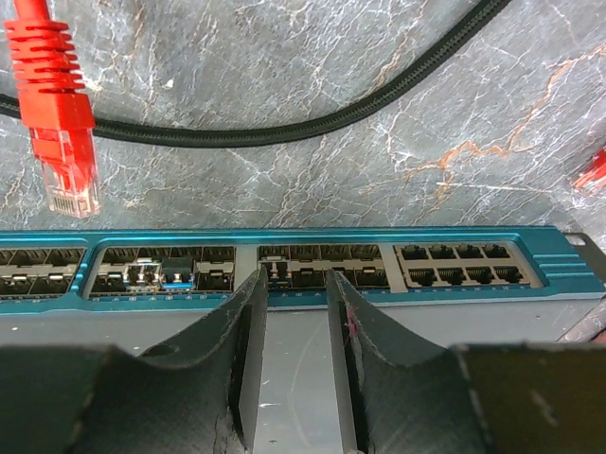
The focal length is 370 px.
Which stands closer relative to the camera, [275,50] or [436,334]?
[275,50]

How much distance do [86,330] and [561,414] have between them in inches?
6.52

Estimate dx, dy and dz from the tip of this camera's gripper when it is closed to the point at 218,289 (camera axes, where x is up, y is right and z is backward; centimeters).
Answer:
(-0.5, -3.3, -0.7)

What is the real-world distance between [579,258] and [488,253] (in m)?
0.044

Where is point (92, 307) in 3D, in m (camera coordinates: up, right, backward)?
(-0.031, -0.082, -0.144)

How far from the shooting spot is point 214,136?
0.450 feet

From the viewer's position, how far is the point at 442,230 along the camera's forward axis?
0.186 metres

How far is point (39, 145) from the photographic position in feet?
0.278

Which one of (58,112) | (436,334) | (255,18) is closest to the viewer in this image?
(58,112)

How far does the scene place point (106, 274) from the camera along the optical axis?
6.15 inches

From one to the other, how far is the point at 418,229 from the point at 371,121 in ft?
0.222

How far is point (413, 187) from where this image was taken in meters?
0.168

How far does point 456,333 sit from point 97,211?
0.162m

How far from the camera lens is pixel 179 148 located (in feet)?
0.473

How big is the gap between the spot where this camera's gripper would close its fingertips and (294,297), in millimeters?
11

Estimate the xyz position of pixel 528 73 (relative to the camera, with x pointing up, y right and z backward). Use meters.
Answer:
(0.056, 0.083, -0.134)

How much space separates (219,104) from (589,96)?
0.142m

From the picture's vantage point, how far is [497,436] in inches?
1.27

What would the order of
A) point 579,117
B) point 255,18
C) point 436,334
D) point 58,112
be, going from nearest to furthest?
1. point 58,112
2. point 255,18
3. point 579,117
4. point 436,334

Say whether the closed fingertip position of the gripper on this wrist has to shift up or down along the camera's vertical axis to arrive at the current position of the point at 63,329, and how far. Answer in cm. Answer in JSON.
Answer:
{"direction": "down", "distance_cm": 2.1}

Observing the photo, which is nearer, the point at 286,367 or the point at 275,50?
the point at 275,50

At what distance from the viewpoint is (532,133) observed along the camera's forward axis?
152mm

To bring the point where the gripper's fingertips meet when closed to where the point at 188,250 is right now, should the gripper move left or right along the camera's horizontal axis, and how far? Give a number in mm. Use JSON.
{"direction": "left", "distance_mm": 49}

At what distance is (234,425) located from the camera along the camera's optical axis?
0.083 m

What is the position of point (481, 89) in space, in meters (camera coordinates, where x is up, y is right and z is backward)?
(0.052, 0.067, -0.137)

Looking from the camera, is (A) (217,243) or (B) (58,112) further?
(A) (217,243)

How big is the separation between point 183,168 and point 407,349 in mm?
115
